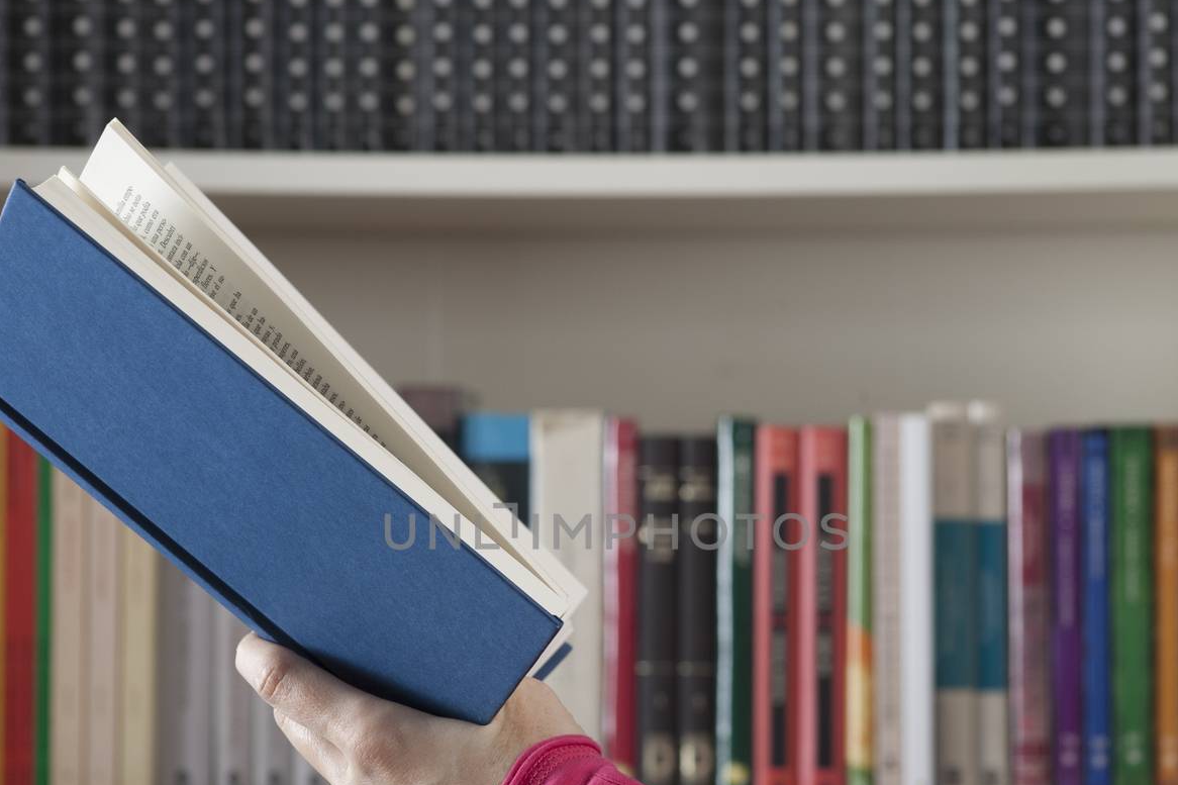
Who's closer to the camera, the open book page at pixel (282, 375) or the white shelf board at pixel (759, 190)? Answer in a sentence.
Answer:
That would be the open book page.
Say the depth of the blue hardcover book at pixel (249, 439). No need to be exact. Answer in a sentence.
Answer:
I'd say 645 mm.
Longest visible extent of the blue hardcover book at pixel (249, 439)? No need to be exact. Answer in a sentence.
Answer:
It's about 228 mm long.
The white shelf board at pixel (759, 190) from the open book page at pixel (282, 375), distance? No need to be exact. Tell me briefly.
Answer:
roughly 431 mm
